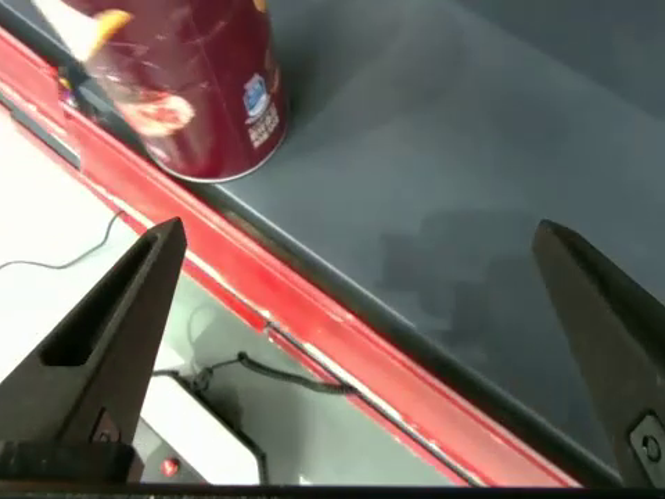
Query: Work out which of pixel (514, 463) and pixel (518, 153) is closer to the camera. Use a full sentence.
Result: Weighing pixel (514, 463) against pixel (518, 153) for camera distance, the nearer is pixel (514, 463).
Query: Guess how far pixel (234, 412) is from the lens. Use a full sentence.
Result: From where the picture was taken, pixel (234, 412) is about 100.1 centimetres away.
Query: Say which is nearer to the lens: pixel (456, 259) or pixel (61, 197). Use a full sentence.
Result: Looking at pixel (456, 259) and pixel (61, 197), what sits nearer the lens is pixel (456, 259).
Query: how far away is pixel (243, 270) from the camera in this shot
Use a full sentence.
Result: The estimated depth of pixel (243, 270) from the camera is 21.3 centimetres.
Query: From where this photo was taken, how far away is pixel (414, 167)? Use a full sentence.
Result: From where the picture was taken, pixel (414, 167) is about 20.7 centimetres away.
